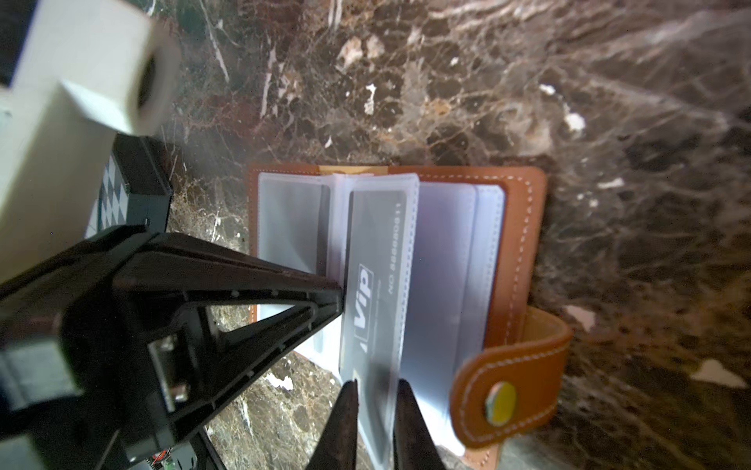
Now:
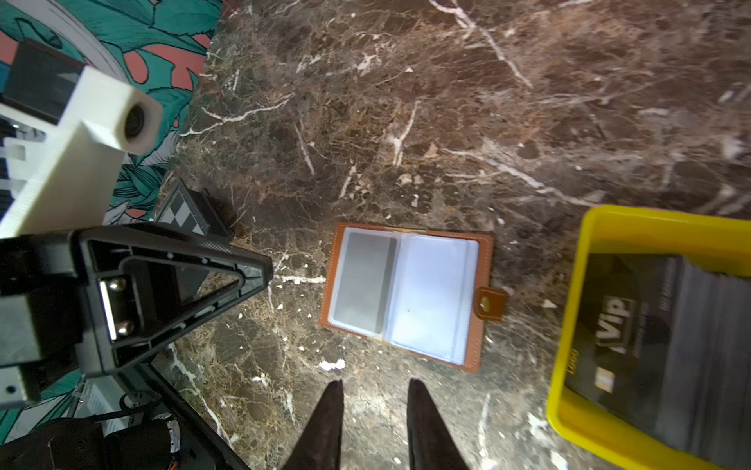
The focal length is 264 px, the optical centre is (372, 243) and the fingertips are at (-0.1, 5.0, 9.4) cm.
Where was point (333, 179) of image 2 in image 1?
[251, 83]
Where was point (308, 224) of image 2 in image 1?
[232, 169]
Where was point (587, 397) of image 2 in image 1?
out of view
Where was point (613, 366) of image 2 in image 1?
out of view
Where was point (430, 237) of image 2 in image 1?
[389, 184]
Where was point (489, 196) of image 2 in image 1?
[543, 50]
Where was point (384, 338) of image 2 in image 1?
[329, 368]
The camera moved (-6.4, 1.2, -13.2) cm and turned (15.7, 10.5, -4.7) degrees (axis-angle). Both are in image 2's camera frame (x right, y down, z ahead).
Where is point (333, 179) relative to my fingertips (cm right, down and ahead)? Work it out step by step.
Same point in image 1: (251, 83)
Lens distortion: small
Corrected for the turn = (251, 83) rotated by (-15.7, -10.5, 4.7) degrees = (218, 149)
Disparity in x = 218 − 333 = -115 px
Pixels from centre = 218 − 372 = -154 px
Depth = (focal length × move right − pixels from centre × move ahead) ÷ disparity = (264 × (-6.4) − (-154) × (-13.2)) ÷ (-115) = (-1689.6 − 2032.8) ÷ (-115) = -3722.4 ÷ (-115) = 32.4 cm
Right of the camera ≈ -4.8 cm
Down from the camera ≈ -7.4 cm
Offset = (right, down, depth) − fingertips = (-4.8, -7.4, 32.4) − (-0.1, 5.0, 9.4) = (-4.7, -12.4, 23.0) cm
Is that point where the fingertips would close? no
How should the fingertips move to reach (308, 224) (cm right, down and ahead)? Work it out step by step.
Same point in image 1: (232, 169)
Lens distortion: small
Corrected for the turn = (232, 169) rotated by (-15.7, -10.5, 4.7) degrees = (176, 225)
Disparity in x = 176 − 308 = -132 px
Pixels from centre = 176 − 372 = -196 px
Depth = (focal length × move right − pixels from centre × move ahead) ÷ disparity = (264 × (-6.4) − (-196) × (-13.2)) ÷ (-132) = (-1689.6 − 2587.2) ÷ (-132) = -4276.8 ÷ (-132) = 32.4 cm
Right of the camera ≈ -8.0 cm
Down from the camera ≈ -2.2 cm
Offset = (right, down, depth) − fingertips = (-8.0, -2.2, 32.4) − (-0.1, 5.0, 9.4) = (-7.9, -7.2, 23.0) cm
Is that point where the fingertips would close? no
